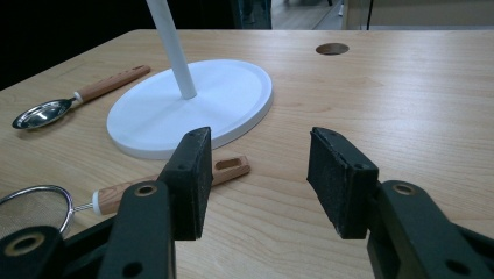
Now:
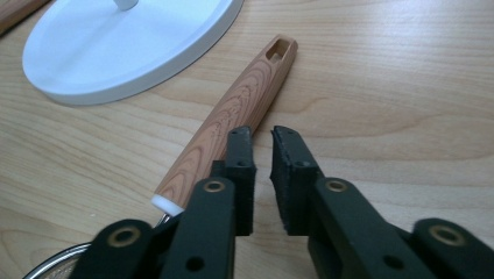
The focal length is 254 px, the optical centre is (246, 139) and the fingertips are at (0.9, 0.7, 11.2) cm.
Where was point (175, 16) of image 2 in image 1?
[222, 108]
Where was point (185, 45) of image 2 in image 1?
[230, 129]
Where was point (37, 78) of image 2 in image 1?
[117, 135]
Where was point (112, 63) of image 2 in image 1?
[174, 133]
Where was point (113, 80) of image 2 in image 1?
[174, 144]
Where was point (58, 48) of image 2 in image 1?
[134, 117]
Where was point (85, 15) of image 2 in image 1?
[156, 98]
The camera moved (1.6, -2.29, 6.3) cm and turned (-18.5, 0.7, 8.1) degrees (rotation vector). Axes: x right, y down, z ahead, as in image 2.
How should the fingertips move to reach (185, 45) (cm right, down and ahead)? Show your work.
Match in image 1: (230, 129)
Lens distortion: small
With the camera's turn undone = (230, 129) rotated by (18.5, -0.7, -8.1) degrees = (218, 46)
Shift in x = 218 - 185 = 33 px
Pixels from centre = 218 - 246 = -28 px
Depth = (focal length * move right - pixels from centre * move ahead) / shift = (254 * 1.6 - (-28) * 6.3) / 33 = (406.4 - (-176.4)) / 33 = 582.8 / 33 = 17.7 cm
Right of the camera = (x - centre x) * depth / focal length = (185 - 246) * 17.7 / 254 = -4.3 cm
Down from the camera = (y - centre y) * depth / focal length = (45 - 139) * 17.7 / 254 = -6.6 cm
Offset = (right, down, depth) - fingertips = (-4.3, -6.6, 17.7) - (0.9, 0.7, 11.2) = (-5.2, -7.3, 6.5) cm
Between the fingers? no
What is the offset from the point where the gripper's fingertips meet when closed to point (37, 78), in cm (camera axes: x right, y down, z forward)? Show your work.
Match in image 1: (117, 135)
Lens distortion: small
With the camera's turn undone = (117, 135) rotated by (18.5, -0.7, -8.1) degrees = (102, 70)
Shift in x = 102 - 37 = 65 px
Pixels from centre = 102 - 246 = -144 px
Depth = (focal length * move right - pixels from centre * move ahead) / shift = (254 * 1.6 - (-144) * 6.3) / 65 = (406.4 - (-907.2)) / 65 = 1313.6 / 65 = 20.2 cm
Right of the camera ~ -16.8 cm
Down from the camera ~ -4.9 cm
Offset = (right, down, depth) - fingertips = (-16.8, -4.9, 20.2) - (0.9, 0.7, 11.2) = (-17.7, -5.6, 9.0) cm
Between the fingers? no
